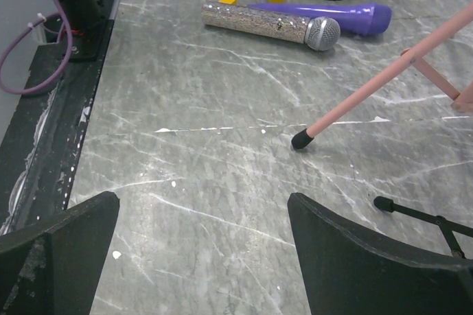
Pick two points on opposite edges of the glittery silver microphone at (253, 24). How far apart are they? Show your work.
Physical size ≈ 23.2 cm
Edge pixels: (202, 17), (339, 36)
Size in the image = √((339 − 202)² + (36 − 17)²) = 138 px
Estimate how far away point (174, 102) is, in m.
0.450
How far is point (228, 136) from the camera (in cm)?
41.3
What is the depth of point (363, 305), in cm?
7.7
